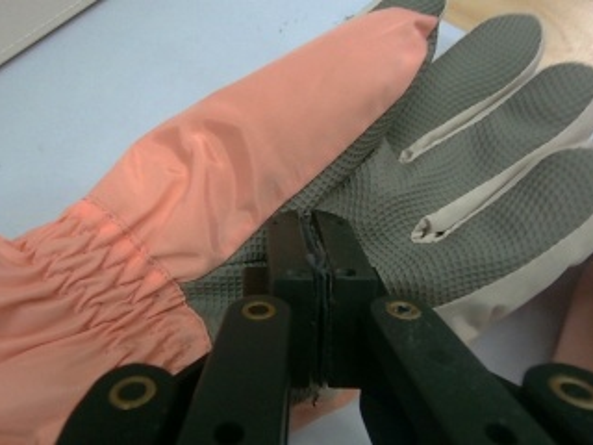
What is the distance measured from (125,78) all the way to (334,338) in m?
0.145

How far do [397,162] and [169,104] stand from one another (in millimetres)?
95

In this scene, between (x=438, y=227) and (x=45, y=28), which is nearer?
(x=438, y=227)

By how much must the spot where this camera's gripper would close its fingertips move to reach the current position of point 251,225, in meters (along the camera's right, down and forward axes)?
(-0.015, -0.006, 0.010)

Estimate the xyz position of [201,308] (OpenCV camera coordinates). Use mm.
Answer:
(-28, 25, 115)

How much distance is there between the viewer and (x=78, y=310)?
0.108 m

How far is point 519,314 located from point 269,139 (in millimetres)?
95

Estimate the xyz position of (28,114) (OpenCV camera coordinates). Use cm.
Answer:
(-10.8, -4.4, 15.4)

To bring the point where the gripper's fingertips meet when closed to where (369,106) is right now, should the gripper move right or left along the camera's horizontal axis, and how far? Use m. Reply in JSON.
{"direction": "right", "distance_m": 0.020}

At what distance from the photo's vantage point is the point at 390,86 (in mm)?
120

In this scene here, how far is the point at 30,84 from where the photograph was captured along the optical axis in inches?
6.32

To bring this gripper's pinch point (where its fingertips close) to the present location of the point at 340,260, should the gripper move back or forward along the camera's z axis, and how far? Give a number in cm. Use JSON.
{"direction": "back", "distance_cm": 3.0}

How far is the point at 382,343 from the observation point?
65mm

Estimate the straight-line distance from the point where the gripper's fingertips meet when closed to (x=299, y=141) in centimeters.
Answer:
3.2

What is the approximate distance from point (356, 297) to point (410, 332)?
1.4 cm

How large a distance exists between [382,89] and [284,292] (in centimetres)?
7.4

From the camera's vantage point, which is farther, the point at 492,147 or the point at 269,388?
the point at 492,147

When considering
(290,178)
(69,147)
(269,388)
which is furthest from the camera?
(69,147)

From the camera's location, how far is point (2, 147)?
147 mm

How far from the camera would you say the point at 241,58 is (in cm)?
17.5

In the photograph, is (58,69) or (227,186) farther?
(58,69)

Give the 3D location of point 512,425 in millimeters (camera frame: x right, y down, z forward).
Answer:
(25, 24, 48)

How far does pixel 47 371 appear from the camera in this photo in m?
0.096

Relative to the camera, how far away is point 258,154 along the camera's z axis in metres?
0.121

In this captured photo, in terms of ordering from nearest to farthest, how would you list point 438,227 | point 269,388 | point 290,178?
point 269,388 < point 438,227 < point 290,178

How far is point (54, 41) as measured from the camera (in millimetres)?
171

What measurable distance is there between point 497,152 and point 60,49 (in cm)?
17.8
